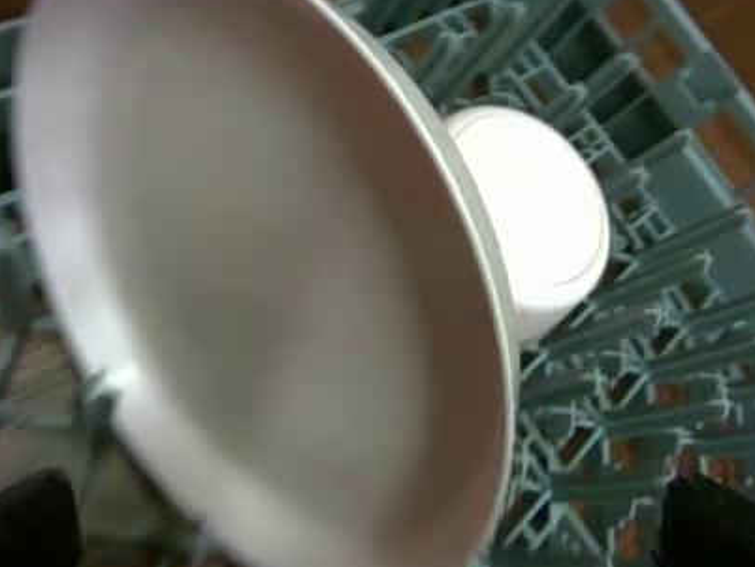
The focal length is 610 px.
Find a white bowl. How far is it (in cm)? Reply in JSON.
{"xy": [543, 202], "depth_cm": 26.6}
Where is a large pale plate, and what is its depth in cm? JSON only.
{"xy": [243, 268], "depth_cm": 18.1}
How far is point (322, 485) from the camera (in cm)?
19.1
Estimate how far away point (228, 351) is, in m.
0.201
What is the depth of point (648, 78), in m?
0.380
